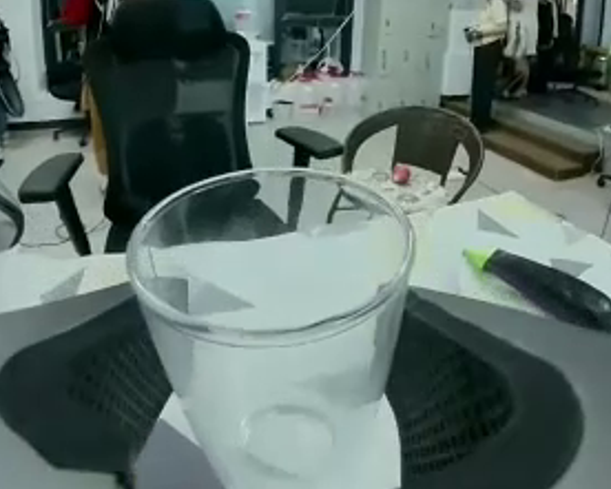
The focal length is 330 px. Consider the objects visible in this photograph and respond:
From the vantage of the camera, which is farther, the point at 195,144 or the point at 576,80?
the point at 576,80

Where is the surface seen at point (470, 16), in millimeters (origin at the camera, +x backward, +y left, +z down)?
(-2963, -1943, -2395)

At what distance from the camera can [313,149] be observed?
697 millimetres

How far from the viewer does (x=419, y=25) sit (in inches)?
113.56

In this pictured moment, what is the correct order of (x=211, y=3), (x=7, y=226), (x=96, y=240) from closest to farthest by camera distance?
(x=7, y=226)
(x=211, y=3)
(x=96, y=240)

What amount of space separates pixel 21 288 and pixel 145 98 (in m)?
0.735

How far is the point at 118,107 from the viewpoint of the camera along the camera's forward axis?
0.812m

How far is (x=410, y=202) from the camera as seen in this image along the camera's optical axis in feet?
3.844

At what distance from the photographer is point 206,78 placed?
2.888 feet

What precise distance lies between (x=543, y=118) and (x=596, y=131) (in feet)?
1.727

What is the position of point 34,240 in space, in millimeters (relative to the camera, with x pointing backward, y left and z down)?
(-1567, 1459, 79)

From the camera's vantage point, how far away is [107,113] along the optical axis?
808 millimetres

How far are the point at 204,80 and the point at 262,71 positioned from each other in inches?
93.60

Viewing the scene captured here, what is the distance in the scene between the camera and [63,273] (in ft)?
1.051

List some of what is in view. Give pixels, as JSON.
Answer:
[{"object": "clear glass tumbler", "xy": [268, 333]}]

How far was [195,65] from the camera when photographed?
849mm

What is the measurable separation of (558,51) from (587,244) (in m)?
4.972

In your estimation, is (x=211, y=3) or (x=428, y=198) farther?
(x=428, y=198)
